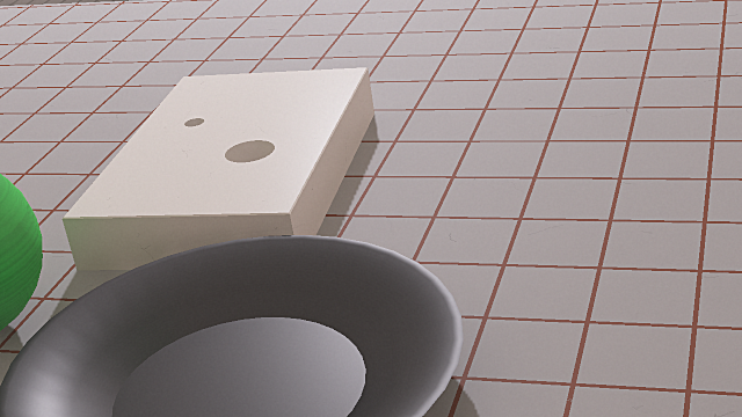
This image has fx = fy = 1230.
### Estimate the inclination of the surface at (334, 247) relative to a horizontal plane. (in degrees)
22°

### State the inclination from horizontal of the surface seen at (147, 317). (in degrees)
26°

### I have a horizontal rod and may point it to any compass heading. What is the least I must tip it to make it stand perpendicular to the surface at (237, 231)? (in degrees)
0°

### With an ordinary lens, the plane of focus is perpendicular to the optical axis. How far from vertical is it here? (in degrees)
28°

